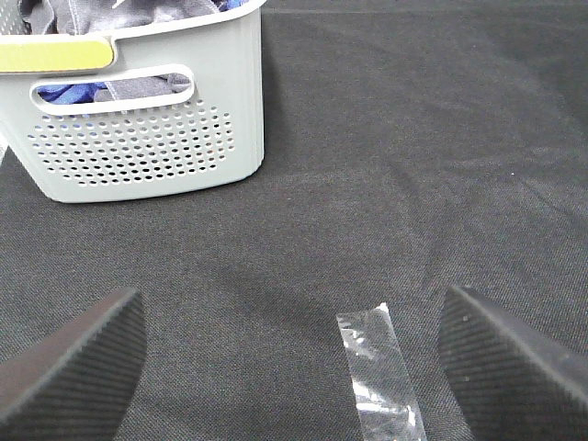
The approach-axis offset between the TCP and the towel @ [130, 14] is 40.6 cm.
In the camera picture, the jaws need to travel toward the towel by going up.
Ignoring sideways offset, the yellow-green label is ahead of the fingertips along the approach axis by 22.8 cm.
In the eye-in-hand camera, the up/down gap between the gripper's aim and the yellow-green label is 5.4 cm up.
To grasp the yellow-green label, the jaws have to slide left.
